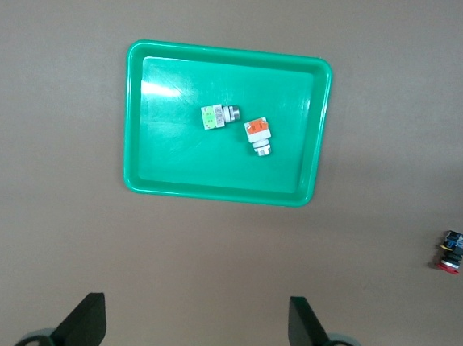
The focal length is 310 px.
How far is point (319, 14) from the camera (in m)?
0.509
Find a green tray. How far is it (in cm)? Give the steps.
Location: (174, 157)
Endpoints: (126, 115), (322, 133)
Size in the image = √((322 - 126)² + (133 - 115)²) = 197 px
Physical size ≈ 33.4 cm
Distance = focal length · physical size / size in the image = 310 · 33.4 / 197 = 52.6 cm
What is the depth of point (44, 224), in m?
0.589
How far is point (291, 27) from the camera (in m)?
0.514
